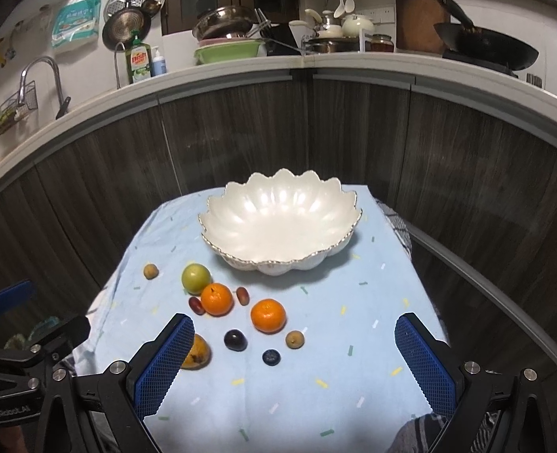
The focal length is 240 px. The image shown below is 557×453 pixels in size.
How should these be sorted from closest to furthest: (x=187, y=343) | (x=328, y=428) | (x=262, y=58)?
(x=187, y=343) → (x=328, y=428) → (x=262, y=58)

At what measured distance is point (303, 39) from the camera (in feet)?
3.25

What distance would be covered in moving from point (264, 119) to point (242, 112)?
0.250 ft

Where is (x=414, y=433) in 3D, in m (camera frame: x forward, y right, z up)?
(0.154, 0.139, -0.215)

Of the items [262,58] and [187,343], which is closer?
[187,343]

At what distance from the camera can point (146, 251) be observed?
448 mm

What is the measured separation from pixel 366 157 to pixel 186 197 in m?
0.48

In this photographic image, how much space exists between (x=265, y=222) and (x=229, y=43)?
731 millimetres

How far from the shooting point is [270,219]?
495 mm

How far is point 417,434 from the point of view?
152 millimetres

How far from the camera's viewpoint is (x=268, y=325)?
0.28 meters

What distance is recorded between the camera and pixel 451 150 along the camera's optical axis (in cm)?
36.0

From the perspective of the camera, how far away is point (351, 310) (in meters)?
0.31

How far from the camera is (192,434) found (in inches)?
7.24

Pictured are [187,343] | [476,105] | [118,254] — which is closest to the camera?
[187,343]

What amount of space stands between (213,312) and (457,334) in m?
0.58

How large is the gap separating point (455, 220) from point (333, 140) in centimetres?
41.2

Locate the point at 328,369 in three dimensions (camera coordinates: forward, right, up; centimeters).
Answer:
(24.4, 5.6, -16.6)

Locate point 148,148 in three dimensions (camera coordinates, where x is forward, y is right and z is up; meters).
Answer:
(0.560, -0.345, 0.209)

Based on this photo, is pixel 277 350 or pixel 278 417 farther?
pixel 277 350

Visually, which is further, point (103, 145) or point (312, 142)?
point (312, 142)

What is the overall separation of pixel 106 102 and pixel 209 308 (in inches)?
21.12

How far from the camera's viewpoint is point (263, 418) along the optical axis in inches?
7.98
